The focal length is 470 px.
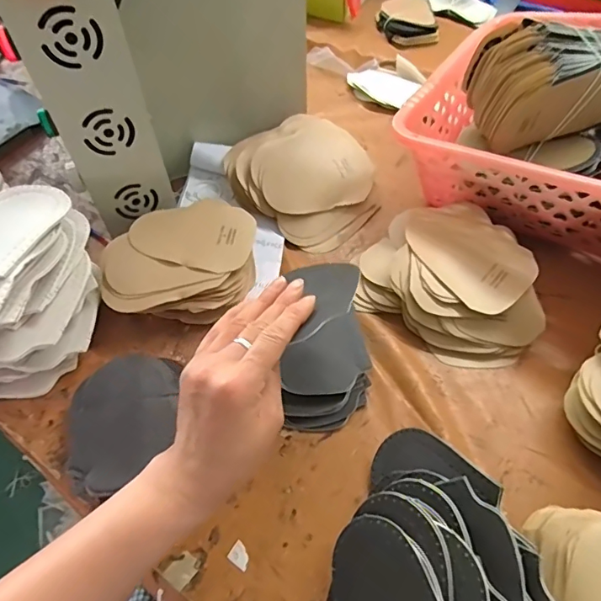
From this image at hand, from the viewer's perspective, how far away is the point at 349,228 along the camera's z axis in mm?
572

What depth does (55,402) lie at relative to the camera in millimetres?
458

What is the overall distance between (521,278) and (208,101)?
401 millimetres

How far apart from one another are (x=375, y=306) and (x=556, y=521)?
244mm

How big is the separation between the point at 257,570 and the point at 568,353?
350 millimetres

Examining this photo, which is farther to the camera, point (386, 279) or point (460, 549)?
point (386, 279)

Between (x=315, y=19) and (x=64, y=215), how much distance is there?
2.257 ft

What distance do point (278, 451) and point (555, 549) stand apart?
8.72 inches

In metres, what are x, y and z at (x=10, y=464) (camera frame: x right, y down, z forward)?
(-0.677, 0.382, 1.106)

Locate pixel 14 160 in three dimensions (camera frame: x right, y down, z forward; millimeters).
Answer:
(-412, -202, 683)

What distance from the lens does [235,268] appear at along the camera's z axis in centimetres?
48.7

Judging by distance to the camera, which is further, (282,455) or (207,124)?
(207,124)

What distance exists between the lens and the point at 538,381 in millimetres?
453

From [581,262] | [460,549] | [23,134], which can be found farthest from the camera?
[23,134]

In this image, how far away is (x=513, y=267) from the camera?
0.477 m

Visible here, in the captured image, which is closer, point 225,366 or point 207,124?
point 225,366

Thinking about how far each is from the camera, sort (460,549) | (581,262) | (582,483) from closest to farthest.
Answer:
(460,549), (582,483), (581,262)

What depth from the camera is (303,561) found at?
37.5 centimetres

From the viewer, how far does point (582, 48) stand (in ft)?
1.412

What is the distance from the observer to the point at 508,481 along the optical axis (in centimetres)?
40.3

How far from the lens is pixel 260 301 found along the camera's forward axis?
1.173 ft

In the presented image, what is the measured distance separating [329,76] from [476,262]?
0.433 m

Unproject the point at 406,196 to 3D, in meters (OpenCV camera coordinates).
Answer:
(0.133, -0.131, 0.598)
